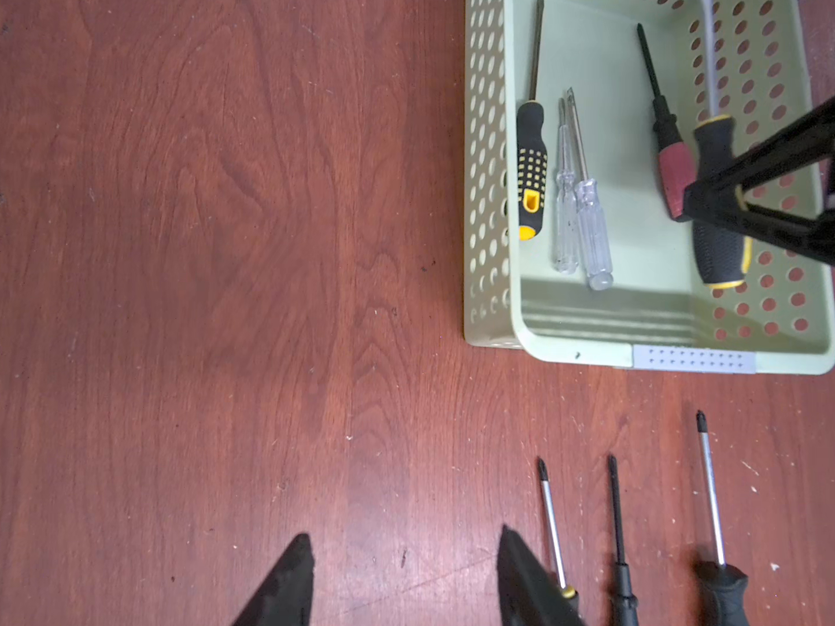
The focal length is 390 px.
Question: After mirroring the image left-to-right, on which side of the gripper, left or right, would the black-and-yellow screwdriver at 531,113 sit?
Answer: Left

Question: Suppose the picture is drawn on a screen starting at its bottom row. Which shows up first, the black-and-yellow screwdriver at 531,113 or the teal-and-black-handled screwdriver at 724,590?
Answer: The teal-and-black-handled screwdriver

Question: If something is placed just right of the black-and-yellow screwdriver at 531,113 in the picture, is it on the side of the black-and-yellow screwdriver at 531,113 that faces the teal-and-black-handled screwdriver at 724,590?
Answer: Yes

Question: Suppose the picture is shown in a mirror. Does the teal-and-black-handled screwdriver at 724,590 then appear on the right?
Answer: No

